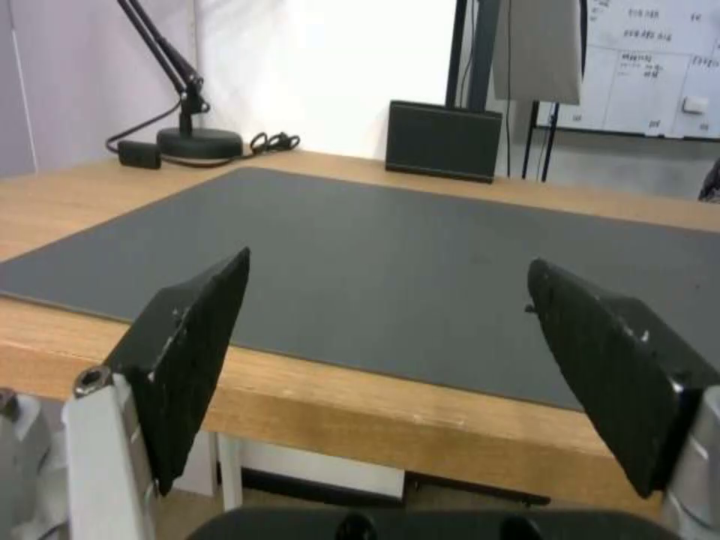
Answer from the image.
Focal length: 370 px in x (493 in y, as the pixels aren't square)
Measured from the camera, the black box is 26.1 inches away.
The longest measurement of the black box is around 7.8 inches.
